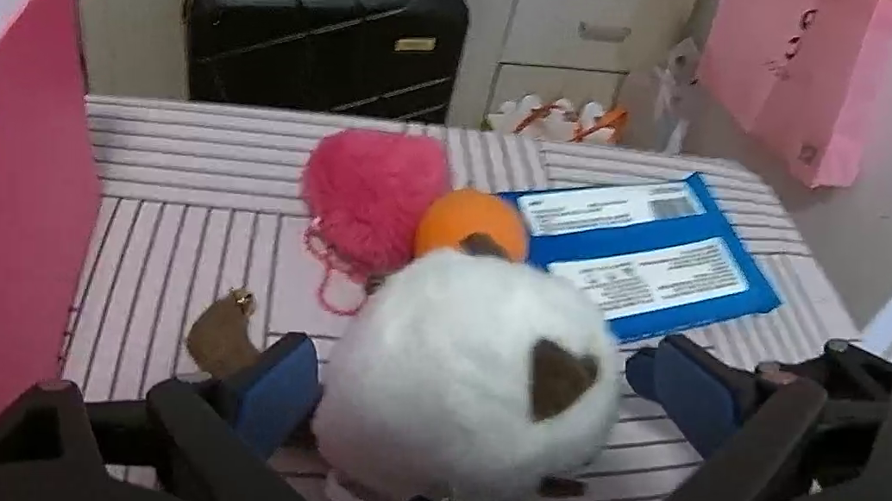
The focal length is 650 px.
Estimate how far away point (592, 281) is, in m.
0.26
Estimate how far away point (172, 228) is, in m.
0.24
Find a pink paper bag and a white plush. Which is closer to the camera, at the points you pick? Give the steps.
Pink paper bag: at (803, 33), depth ≈ 77.3 cm
White plush: at (424, 406), depth ≈ 14.4 cm
Compare the depths: 14.4 < 77.3
Closer to the camera: white plush
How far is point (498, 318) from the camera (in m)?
0.15
